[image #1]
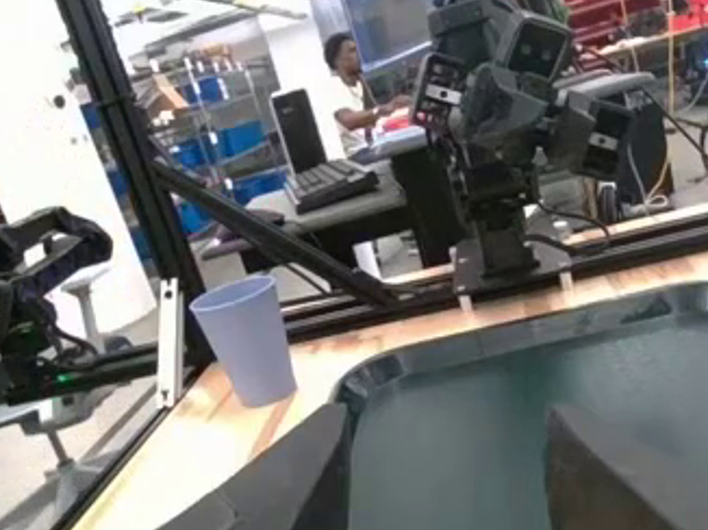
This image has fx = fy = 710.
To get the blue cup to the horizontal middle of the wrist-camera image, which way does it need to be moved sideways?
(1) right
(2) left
1

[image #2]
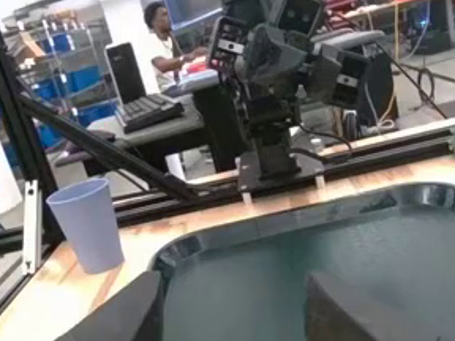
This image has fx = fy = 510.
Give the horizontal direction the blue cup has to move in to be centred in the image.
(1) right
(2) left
1

